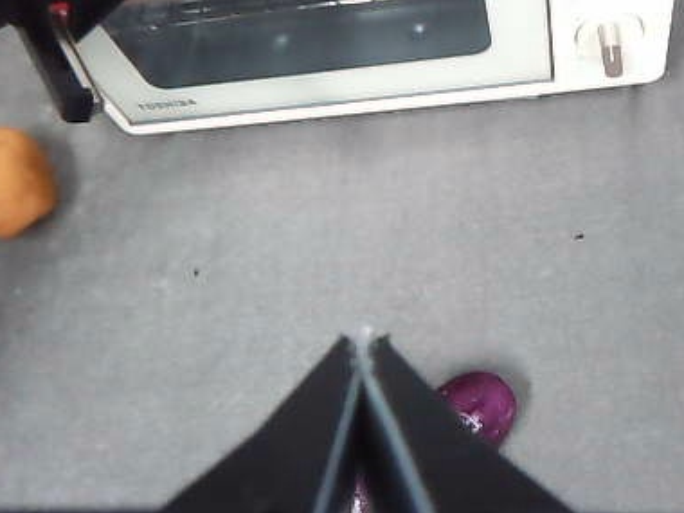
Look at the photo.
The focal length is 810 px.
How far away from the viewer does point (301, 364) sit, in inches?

19.6in

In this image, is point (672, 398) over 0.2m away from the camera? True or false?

true

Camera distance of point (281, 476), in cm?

8.8cm

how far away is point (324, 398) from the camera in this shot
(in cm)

10.6cm

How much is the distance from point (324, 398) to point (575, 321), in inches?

15.3in

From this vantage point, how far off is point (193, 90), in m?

0.527m

